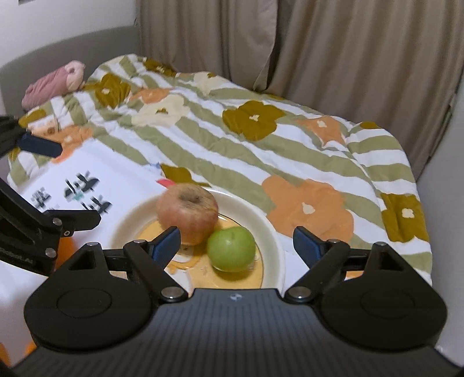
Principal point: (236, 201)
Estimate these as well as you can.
> How is the green apple positioned relative to the camera? Give its x, y, z in metres, where the axes are x forward, y left, z up.
(0.210, 0.004, -0.069)
